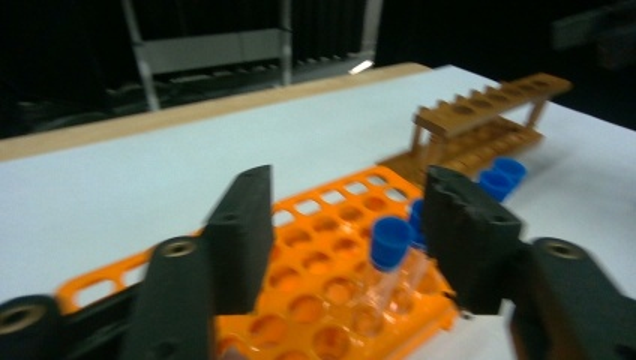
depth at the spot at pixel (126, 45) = 74.9 inches
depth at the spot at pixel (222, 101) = 21.0 inches
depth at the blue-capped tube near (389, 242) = 4.5 inches
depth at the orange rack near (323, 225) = 9.0 inches
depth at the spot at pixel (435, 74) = 25.1 inches
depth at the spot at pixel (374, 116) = 18.6 inches
